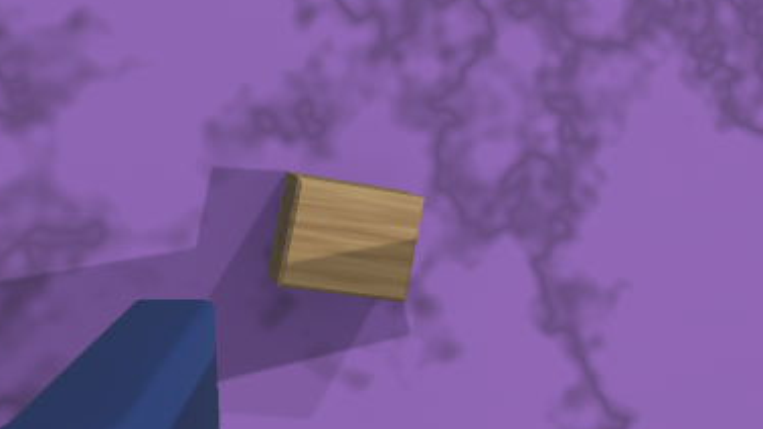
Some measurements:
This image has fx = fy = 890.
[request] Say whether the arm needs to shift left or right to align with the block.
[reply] left
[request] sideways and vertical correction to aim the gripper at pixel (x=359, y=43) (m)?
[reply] left by 0.032 / up by 0.032
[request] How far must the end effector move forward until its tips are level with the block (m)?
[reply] 0.031
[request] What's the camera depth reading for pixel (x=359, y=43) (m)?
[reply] 0.149
